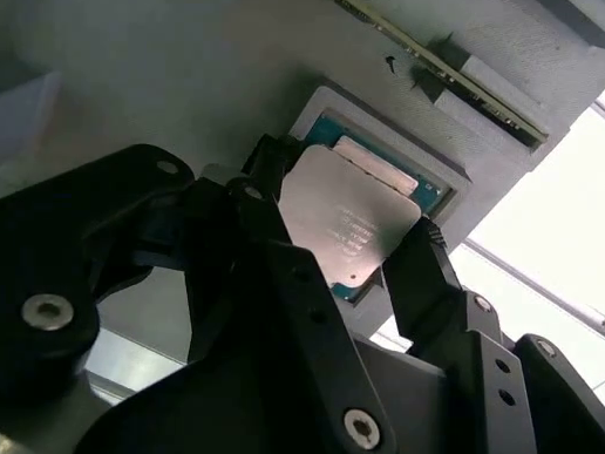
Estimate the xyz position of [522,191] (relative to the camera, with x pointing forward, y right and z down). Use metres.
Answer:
(0.162, 0.078, -0.012)

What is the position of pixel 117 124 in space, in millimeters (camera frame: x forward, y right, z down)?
(149, -59, -33)

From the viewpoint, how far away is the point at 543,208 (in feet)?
0.542

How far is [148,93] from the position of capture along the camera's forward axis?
144 mm

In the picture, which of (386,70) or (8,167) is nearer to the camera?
(386,70)

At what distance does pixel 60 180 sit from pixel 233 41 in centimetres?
6.9

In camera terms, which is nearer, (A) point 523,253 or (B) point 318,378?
(B) point 318,378

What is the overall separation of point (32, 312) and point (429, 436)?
0.063 metres

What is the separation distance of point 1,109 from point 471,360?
0.434ft

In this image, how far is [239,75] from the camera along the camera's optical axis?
140 millimetres

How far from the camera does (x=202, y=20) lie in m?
0.133

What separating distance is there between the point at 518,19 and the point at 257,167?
3.34 inches

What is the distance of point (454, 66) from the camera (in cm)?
12.1

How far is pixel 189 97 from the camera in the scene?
5.66 inches

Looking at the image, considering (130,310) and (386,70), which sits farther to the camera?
(130,310)

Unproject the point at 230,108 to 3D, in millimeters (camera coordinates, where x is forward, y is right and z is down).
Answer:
(145, -22, -37)

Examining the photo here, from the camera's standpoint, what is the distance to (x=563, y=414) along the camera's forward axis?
9.6 cm

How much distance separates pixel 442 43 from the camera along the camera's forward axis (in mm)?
133

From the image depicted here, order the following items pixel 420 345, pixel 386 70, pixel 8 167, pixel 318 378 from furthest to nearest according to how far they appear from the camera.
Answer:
pixel 8 167
pixel 386 70
pixel 420 345
pixel 318 378

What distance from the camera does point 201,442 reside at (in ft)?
0.203

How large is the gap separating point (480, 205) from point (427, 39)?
58 mm

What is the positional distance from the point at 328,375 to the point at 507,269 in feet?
0.440

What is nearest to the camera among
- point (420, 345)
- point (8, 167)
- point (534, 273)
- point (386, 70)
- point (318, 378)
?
point (318, 378)
